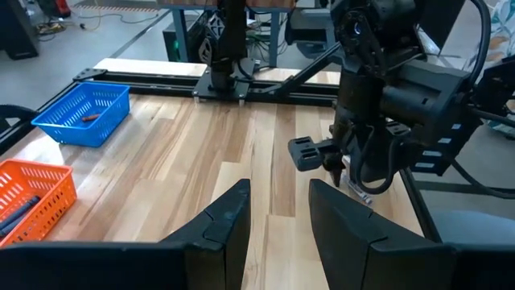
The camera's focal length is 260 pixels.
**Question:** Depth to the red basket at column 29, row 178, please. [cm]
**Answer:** About 40.3 centimeters from the camera.

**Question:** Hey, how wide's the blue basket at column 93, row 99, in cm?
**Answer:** Maybe 17.0 centimeters.

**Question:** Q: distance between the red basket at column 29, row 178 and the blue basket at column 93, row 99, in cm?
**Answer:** Straight line: 24.0 centimeters.

